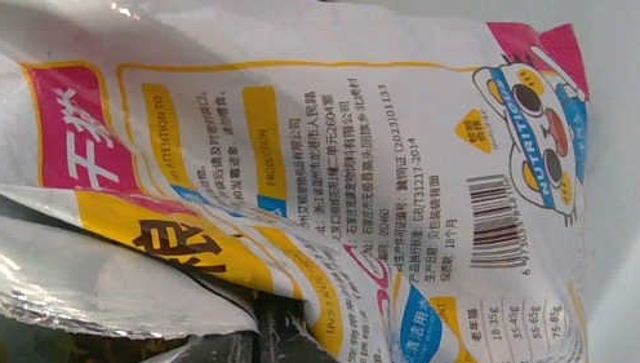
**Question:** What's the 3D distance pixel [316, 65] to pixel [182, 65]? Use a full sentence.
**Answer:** The real-world distance between pixel [316, 65] and pixel [182, 65] is approximately 0.044 metres.

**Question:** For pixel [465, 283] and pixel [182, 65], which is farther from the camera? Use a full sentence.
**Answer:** Comparing how far pixel [465, 283] and pixel [182, 65] are from the camera, the farther is pixel [465, 283].

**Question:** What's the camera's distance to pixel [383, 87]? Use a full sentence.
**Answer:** Pixel [383, 87] sits 0.187 metres from the camera.

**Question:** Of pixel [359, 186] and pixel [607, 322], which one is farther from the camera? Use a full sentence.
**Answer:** Between pixel [359, 186] and pixel [607, 322], the one that lies farther from the camera is pixel [607, 322].

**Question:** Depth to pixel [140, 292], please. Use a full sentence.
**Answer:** Pixel [140, 292] sits 0.104 metres from the camera.

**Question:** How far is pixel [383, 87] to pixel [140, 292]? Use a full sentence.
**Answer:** Pixel [383, 87] and pixel [140, 292] are 0.112 metres apart.

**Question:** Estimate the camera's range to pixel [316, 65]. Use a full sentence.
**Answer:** The camera sees pixel [316, 65] at a depth of 0.177 metres.

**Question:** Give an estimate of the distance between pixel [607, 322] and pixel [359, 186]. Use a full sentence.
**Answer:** The vector from pixel [607, 322] to pixel [359, 186] has a length of 0.226 metres.

